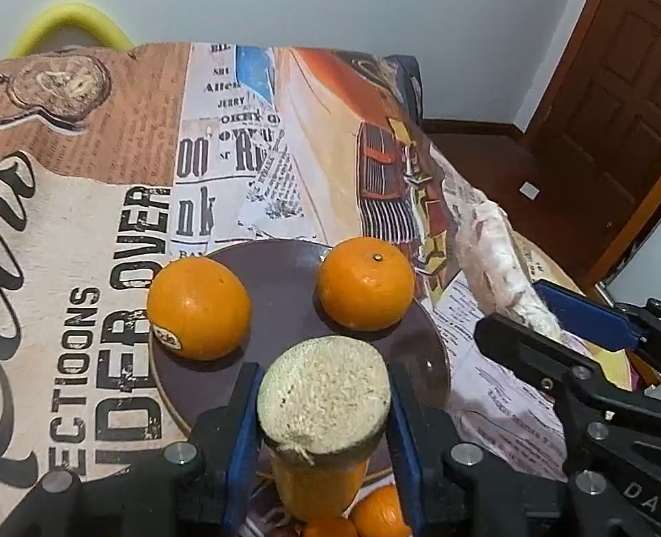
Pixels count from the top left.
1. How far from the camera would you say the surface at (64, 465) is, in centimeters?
Approx. 17.9 centimeters.
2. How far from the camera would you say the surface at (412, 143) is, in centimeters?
Approx. 49.7 centimeters.
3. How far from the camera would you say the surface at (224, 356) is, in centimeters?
Approx. 23.6 centimeters.
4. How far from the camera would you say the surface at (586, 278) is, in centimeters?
Approx. 123.8 centimeters.
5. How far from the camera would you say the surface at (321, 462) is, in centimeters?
Approx. 9.3 centimeters.
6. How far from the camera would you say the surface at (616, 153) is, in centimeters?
Approx. 157.7 centimeters.
